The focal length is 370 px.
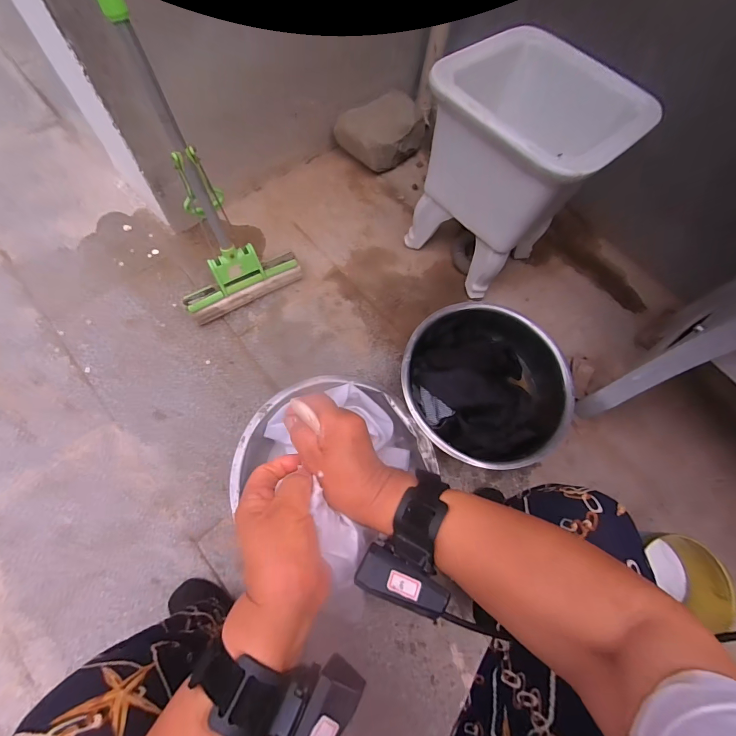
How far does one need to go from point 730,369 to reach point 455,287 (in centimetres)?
52.3

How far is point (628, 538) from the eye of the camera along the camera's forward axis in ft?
0.97

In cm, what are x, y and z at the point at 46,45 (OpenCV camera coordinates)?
(-64.0, -64.2, 72.7)

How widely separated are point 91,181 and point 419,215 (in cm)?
87.7

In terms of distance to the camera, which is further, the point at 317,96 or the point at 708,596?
the point at 317,96

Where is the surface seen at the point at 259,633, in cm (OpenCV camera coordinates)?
(-6.7, 16.3, 22.5)

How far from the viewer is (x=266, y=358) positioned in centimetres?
82.3

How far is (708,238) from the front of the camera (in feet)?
2.56

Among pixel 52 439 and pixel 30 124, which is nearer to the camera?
pixel 52 439

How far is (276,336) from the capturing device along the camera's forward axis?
33.15 inches

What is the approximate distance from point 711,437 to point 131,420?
1.24 metres

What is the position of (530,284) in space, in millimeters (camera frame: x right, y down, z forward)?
(420, -214, 944)

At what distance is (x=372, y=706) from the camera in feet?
1.99

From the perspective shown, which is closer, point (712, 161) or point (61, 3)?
point (61, 3)

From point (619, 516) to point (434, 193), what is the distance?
709 mm

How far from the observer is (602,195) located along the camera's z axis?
0.97 metres

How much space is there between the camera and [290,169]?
102.3 centimetres

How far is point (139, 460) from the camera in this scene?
71.8cm

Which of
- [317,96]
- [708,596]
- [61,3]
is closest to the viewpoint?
[61,3]

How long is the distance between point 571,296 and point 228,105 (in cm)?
92.0

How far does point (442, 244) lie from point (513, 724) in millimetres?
896

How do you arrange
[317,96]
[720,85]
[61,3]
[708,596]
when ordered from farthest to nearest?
[317,96] > [720,85] > [708,596] > [61,3]

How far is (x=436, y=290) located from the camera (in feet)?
2.96
